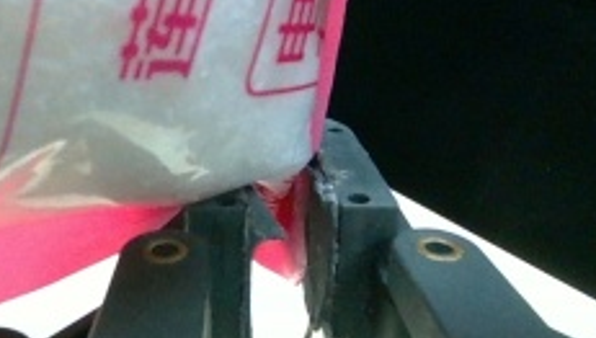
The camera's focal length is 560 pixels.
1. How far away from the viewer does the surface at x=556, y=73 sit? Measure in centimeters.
26.3 centimeters
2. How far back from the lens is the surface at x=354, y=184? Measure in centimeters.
8.5 centimeters
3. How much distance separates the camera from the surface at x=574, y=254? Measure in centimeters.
29.1 centimeters
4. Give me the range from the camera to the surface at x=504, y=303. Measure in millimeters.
67 millimeters
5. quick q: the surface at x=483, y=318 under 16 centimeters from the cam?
yes
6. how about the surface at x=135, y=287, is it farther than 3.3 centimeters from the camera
yes
